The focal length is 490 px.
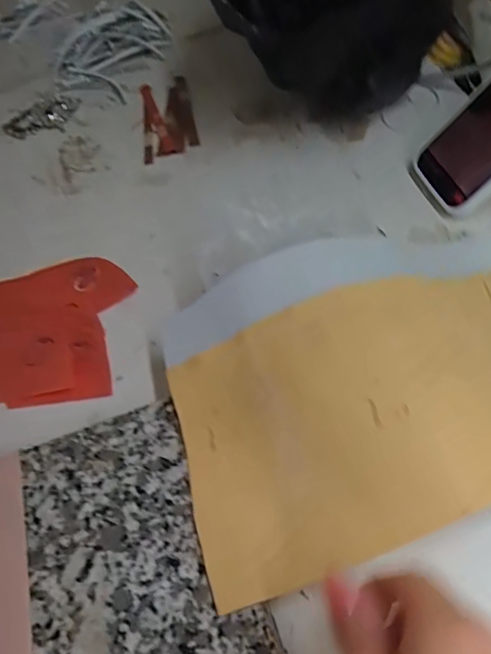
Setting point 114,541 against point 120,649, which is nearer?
point 120,649

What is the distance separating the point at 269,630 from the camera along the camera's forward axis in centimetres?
23.2

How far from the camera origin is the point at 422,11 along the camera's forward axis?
49.1 cm

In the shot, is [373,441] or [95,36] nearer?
[373,441]

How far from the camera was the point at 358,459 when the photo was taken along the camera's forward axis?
25.7cm

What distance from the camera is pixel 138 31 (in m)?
0.70

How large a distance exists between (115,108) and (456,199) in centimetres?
41.7

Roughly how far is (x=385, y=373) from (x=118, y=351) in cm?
21.9

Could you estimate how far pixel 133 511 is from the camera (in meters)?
0.29

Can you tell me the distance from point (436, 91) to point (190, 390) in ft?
1.31

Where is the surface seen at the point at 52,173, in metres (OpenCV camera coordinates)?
(-0.191, -0.149, 0.549)

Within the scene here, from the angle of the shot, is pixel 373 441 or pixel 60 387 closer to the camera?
pixel 373 441

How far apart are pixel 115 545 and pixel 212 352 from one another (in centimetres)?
12.5

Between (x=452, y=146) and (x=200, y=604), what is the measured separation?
15.66 inches

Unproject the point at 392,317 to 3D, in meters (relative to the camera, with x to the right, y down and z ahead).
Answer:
(0.086, -0.004, 0.285)

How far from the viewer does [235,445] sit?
0.958 feet

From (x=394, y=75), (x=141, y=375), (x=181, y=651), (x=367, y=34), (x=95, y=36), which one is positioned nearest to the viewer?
(x=181, y=651)

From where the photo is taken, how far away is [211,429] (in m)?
0.30

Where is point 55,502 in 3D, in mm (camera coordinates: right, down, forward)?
(-114, 108, 301)

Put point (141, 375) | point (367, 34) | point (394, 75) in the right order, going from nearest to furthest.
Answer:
point (141, 375) → point (367, 34) → point (394, 75)

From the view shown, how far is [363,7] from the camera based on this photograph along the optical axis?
0.41 metres

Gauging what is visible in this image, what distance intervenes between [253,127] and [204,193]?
8.7 cm

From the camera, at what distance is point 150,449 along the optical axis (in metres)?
0.31
